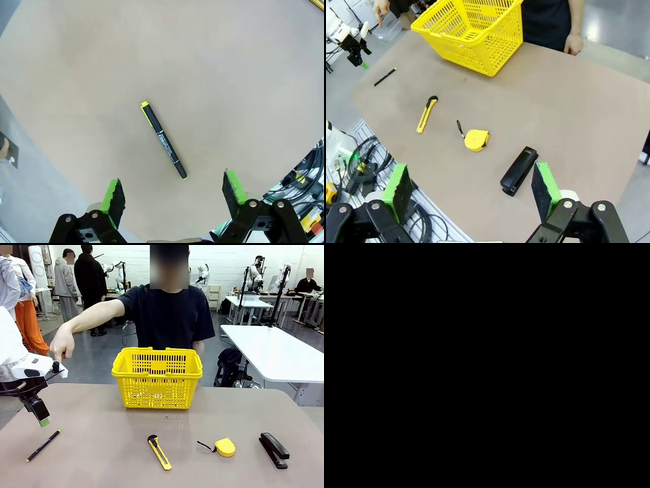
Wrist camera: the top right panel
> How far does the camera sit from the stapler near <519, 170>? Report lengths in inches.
18.8 inches
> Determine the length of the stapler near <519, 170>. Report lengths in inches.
4.8 inches
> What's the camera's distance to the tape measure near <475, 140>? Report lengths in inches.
23.4 inches
